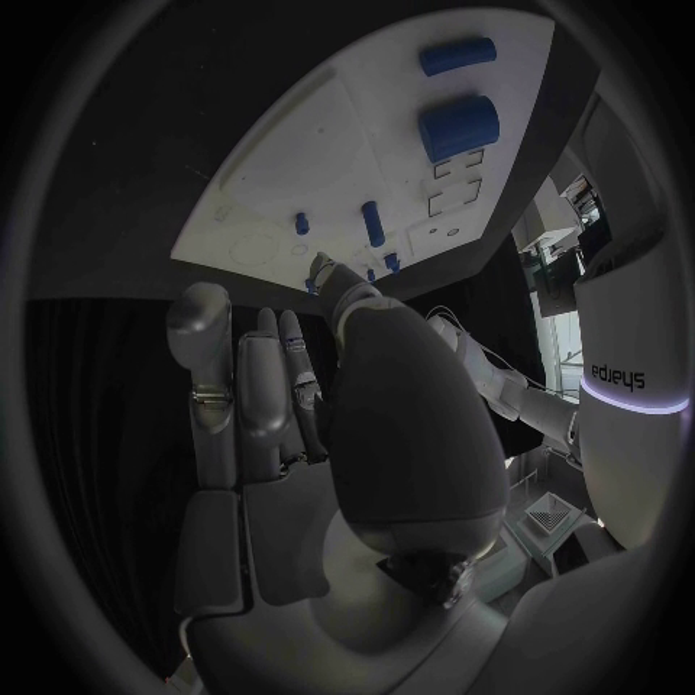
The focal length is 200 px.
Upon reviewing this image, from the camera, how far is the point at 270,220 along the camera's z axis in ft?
0.531

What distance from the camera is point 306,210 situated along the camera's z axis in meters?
0.167

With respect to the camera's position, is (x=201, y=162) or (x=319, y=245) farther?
(x=319, y=245)

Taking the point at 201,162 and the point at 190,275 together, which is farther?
the point at 190,275

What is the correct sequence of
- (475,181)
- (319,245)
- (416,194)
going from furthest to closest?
1. (319,245)
2. (416,194)
3. (475,181)

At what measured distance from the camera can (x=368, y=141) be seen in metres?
0.116

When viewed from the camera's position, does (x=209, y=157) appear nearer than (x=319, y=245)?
Yes

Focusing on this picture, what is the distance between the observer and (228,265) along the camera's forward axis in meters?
0.220

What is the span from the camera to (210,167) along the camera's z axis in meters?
0.106

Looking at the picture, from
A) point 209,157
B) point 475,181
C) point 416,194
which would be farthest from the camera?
point 416,194

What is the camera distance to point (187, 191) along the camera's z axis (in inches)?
4.43

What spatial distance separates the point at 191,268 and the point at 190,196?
10.6 cm

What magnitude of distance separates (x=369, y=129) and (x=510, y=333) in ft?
5.514

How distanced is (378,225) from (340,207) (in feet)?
0.133

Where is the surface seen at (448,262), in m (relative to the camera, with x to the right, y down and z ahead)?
(0.284, -0.181, 0.460)

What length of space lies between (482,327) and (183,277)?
160.6 cm

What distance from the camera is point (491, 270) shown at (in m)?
1.194

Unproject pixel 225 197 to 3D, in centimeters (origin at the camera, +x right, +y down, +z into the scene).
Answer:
(-10.2, -10.3, 13.1)

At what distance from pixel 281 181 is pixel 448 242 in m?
0.329

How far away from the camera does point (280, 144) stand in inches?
3.84

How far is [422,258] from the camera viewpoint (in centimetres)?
38.5

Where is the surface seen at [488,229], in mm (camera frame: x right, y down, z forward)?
(310, -199, 315)

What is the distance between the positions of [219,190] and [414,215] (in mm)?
234
